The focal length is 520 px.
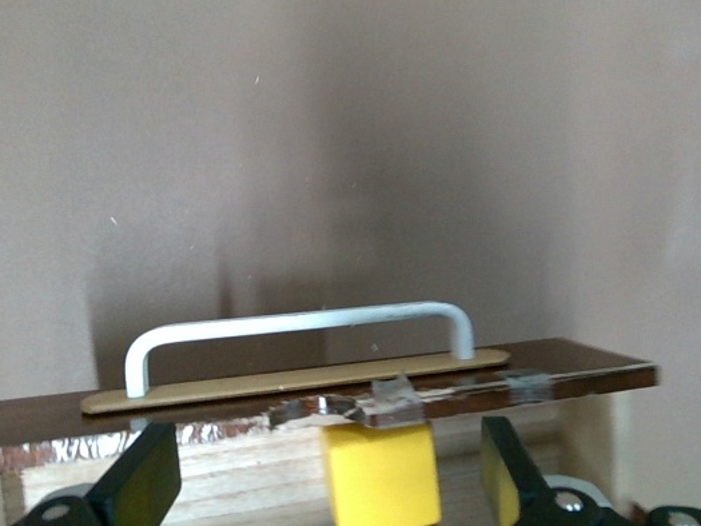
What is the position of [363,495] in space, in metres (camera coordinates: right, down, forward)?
(0.006, 0.109, 0.240)

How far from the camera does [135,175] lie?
1.225 feet

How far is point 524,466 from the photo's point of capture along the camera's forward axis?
12.2 cm

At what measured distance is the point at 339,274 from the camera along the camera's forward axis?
0.407 m

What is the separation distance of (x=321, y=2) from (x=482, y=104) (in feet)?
0.493

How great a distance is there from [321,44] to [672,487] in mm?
505

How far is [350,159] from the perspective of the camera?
0.405 meters

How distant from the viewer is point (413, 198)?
416 millimetres

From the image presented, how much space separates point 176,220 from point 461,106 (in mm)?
241

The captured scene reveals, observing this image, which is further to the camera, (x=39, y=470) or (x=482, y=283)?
(x=482, y=283)

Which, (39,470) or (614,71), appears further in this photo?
(614,71)

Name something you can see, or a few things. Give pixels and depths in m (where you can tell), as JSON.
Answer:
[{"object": "yellow block", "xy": [381, 482], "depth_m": 0.241}, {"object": "handle", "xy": [298, 327]}]

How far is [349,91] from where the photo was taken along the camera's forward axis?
40.2 cm

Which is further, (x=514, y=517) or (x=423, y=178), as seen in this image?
(x=423, y=178)

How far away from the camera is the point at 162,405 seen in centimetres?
22.8

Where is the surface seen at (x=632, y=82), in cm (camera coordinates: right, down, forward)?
(24.5, -15.7, 45.0)

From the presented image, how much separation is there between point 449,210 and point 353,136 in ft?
0.320

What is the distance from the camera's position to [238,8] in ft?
1.254
